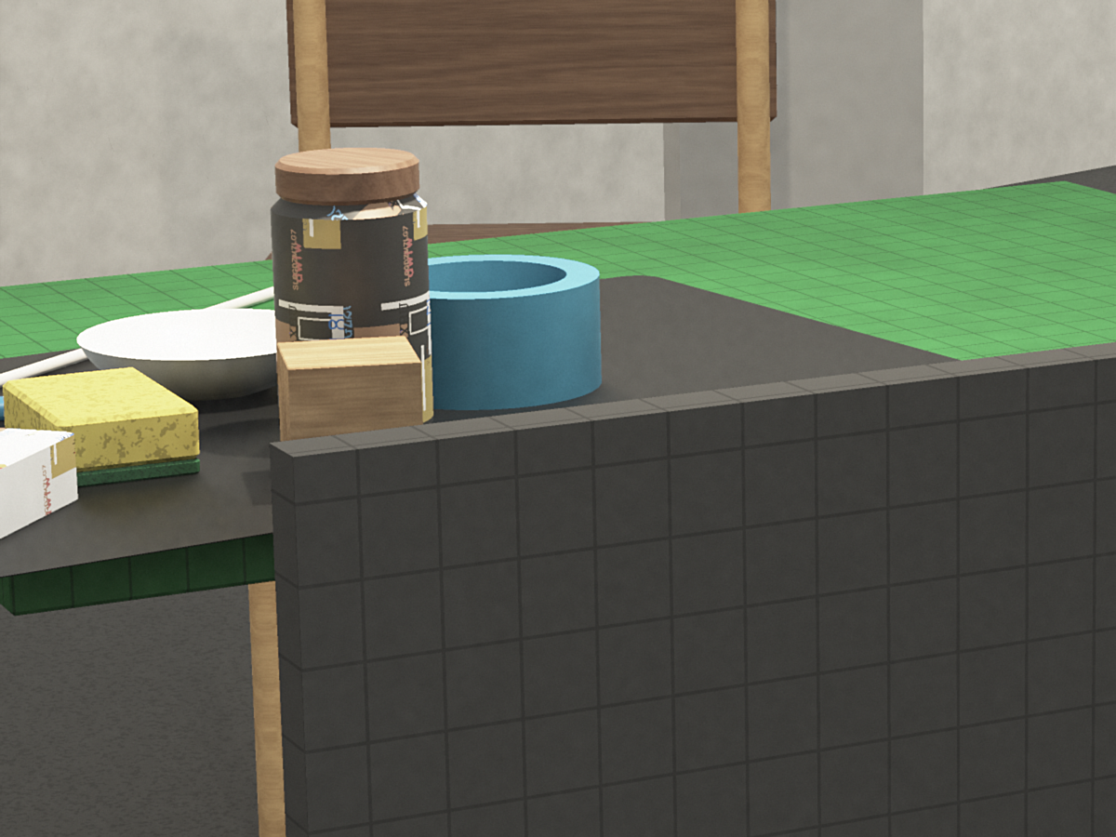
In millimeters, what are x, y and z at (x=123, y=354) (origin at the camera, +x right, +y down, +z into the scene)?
(-193, -28, 1667)

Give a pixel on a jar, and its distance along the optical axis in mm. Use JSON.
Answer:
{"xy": [352, 251], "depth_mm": 1503}

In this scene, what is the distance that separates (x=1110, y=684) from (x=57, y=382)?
0.529 meters

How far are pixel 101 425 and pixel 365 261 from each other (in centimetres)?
12.5

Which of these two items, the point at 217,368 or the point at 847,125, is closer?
the point at 217,368

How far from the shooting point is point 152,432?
148.0cm

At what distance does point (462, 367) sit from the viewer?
1.591 metres

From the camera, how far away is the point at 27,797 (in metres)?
3.218

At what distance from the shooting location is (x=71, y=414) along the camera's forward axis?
1.478 metres

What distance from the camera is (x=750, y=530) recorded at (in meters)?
1.118

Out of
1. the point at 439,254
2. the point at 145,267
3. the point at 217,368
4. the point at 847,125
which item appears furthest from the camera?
the point at 145,267

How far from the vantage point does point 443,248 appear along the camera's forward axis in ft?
6.498

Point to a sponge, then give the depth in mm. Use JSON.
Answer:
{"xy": [110, 423], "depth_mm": 1473}

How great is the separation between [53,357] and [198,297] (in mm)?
177

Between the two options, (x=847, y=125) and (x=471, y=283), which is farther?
(x=847, y=125)

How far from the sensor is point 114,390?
1.520 metres

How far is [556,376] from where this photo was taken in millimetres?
1603

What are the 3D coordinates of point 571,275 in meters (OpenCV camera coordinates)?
(0.006, -0.062, 1.630)

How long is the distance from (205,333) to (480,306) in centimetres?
16.6
